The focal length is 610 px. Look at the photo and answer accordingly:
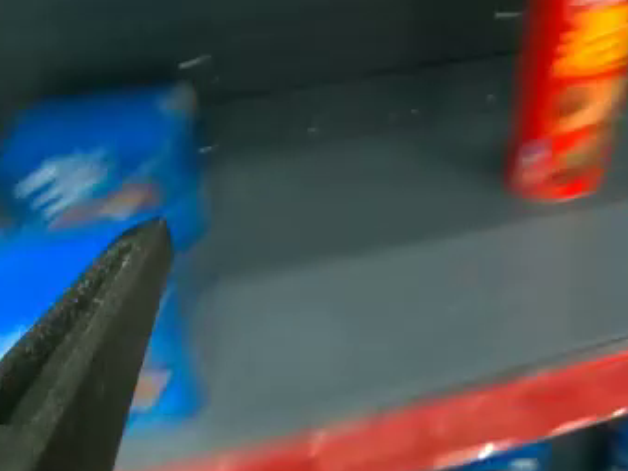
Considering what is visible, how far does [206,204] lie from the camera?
46.2cm

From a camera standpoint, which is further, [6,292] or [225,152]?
[225,152]

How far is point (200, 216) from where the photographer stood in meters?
0.435

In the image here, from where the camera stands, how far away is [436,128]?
1.727 ft

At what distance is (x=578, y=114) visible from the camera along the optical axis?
0.401 meters

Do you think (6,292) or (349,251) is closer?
(6,292)

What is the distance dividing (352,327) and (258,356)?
0.058 m

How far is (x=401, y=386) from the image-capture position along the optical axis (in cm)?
33.1

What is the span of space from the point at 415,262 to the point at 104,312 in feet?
1.060

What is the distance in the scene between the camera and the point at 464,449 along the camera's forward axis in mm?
321

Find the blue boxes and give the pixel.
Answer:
[62,284]

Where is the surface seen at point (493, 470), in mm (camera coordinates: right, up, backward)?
(178, -234, -589)

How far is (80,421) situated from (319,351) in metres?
0.273

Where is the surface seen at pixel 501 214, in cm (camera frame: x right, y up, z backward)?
(13.4, 1.5, -43.9)

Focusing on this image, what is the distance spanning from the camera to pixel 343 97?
54.2 cm

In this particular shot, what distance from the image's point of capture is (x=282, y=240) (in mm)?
431

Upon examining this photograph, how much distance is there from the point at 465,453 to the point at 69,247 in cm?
22.7

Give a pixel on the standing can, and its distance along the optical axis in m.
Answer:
(580, 60), 0.382 m

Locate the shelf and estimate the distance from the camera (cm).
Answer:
[360,303], 38.1 cm

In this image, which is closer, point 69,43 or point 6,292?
point 6,292
